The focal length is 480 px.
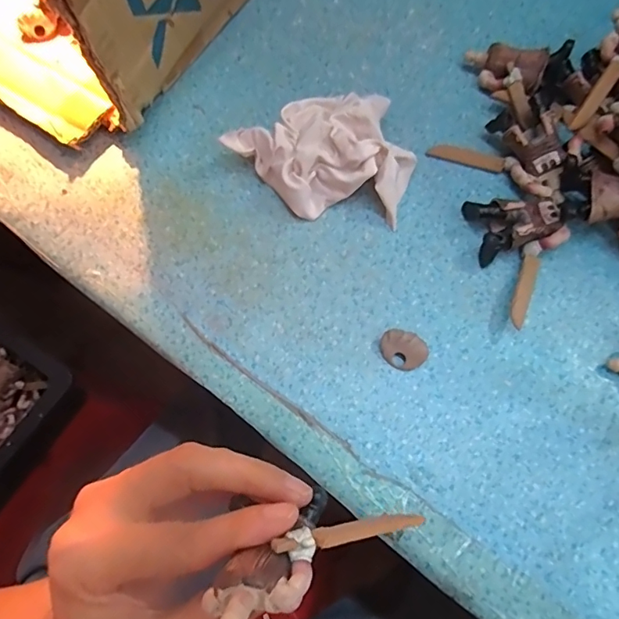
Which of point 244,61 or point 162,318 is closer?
point 162,318

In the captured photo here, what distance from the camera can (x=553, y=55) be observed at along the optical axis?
286mm

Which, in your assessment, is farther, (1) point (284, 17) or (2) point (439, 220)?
(1) point (284, 17)

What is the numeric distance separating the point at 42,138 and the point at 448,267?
256 millimetres

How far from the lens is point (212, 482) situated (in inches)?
6.81

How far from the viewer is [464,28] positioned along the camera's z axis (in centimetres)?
31.6

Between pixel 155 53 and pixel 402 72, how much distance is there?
0.490 ft

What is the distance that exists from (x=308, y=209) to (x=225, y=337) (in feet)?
0.280

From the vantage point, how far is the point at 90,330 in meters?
0.956

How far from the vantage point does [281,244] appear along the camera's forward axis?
0.273 metres

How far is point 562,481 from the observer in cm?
22.4

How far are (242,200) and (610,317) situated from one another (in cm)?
21.4

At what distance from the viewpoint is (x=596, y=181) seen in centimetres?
24.3

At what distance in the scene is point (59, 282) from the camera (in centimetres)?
85.8

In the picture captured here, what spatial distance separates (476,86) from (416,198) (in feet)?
0.292

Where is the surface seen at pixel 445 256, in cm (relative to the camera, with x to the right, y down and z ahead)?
(7.7, -2.9, 26.6)

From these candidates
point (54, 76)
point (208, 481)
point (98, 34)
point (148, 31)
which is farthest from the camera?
point (54, 76)

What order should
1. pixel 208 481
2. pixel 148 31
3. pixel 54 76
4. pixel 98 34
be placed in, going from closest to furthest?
1. pixel 208 481
2. pixel 98 34
3. pixel 148 31
4. pixel 54 76

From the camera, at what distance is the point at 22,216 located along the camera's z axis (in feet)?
0.936

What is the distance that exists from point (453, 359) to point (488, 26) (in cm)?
22.7

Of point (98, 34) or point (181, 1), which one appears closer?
point (98, 34)

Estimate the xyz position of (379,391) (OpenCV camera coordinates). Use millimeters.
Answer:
(36, 42, 244)

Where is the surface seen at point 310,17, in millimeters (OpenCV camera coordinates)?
(1, -196, 325)
